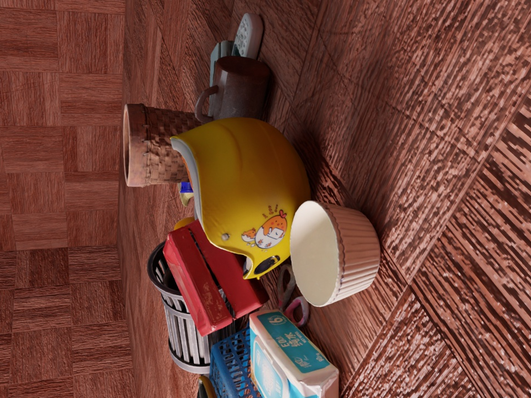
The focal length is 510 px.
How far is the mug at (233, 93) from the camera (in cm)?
81.1
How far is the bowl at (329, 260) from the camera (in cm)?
56.1
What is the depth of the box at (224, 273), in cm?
75.8
